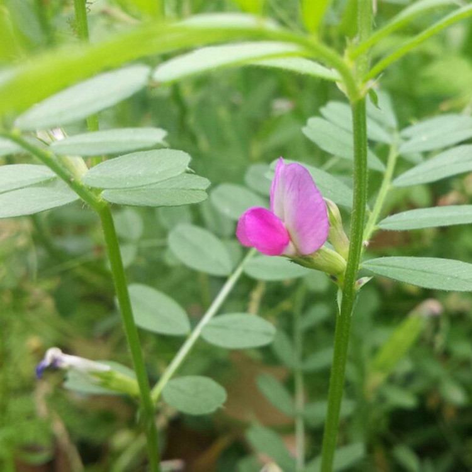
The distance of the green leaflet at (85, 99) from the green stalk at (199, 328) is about 0.10 metres.
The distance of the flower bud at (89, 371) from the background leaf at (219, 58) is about 0.09 metres.
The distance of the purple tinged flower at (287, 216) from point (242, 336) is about 0.06 metres.
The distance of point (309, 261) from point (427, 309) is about 0.14 metres.
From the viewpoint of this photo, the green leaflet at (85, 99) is 0.15 metres away.
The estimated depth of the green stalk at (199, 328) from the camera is 0.24 metres.
